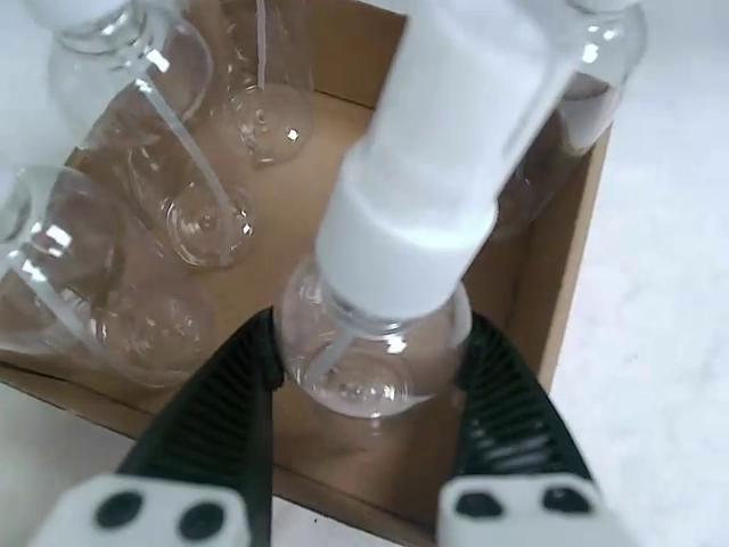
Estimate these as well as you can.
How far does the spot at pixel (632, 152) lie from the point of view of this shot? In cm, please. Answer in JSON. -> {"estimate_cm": 21.5}
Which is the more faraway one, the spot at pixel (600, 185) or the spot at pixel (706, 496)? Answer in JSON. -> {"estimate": "spot at pixel (600, 185)"}
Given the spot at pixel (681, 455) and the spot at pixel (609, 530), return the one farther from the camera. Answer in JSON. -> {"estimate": "spot at pixel (681, 455)"}
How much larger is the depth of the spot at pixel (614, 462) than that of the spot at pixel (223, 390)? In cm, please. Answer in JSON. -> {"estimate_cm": 6.9}
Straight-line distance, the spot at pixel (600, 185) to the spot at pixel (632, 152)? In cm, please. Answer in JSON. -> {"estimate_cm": 2.3}
